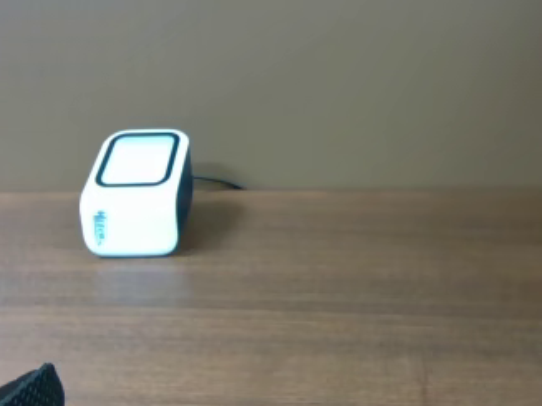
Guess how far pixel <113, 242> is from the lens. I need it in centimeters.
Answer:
approx. 51.2 centimeters
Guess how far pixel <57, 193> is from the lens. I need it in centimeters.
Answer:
approx. 66.6 centimeters
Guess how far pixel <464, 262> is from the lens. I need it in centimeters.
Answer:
approx. 47.1 centimeters
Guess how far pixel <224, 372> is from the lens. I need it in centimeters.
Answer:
approx. 36.9 centimeters
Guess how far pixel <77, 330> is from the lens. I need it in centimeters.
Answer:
approx. 42.2 centimeters
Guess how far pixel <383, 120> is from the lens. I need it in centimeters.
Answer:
approx. 59.7 centimeters
